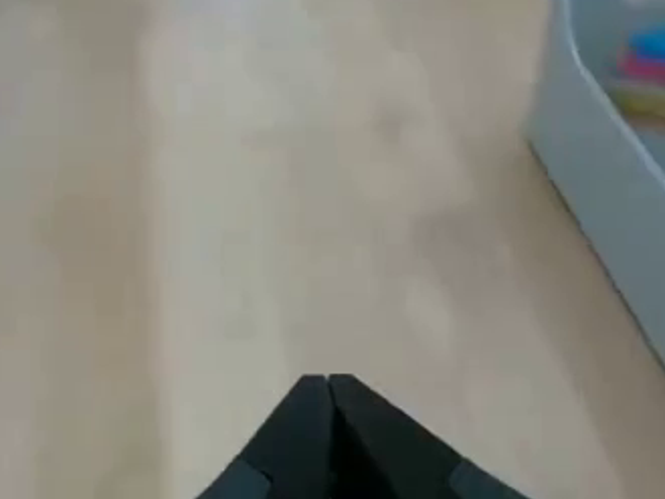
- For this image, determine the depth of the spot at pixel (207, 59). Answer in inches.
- approximately 13.5 in
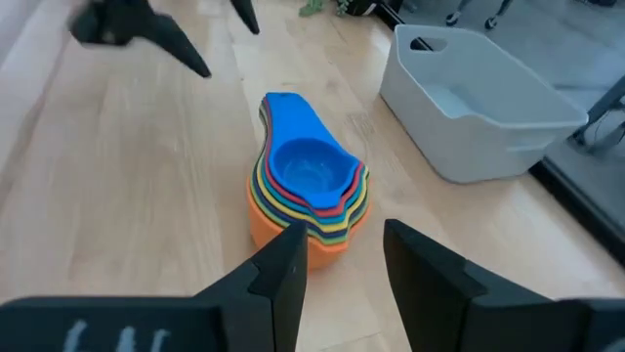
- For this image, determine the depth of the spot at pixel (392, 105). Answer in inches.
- approximately 15.3 in
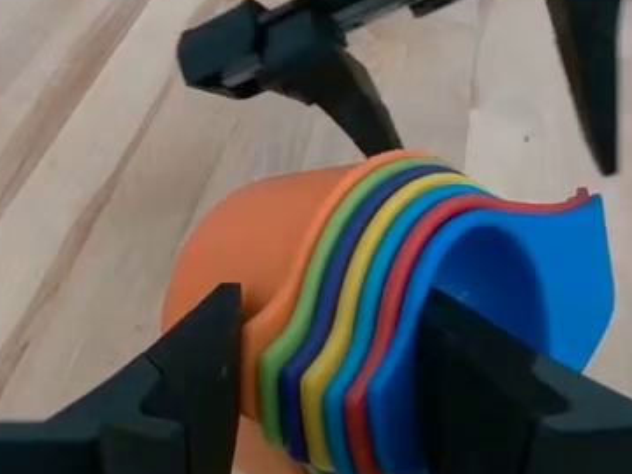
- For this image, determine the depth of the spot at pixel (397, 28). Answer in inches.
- approximately 16.3 in
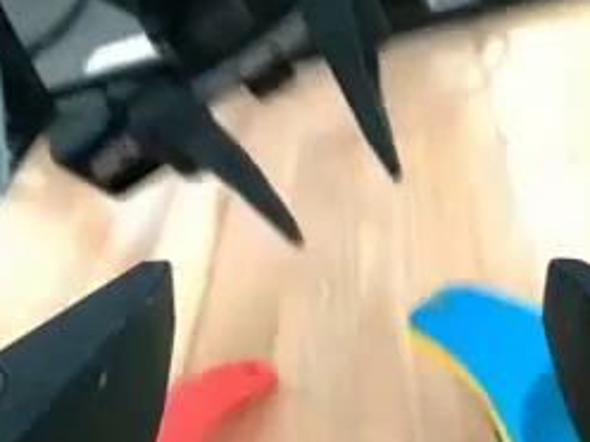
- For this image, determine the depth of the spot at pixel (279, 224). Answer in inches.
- approximately 11.8 in
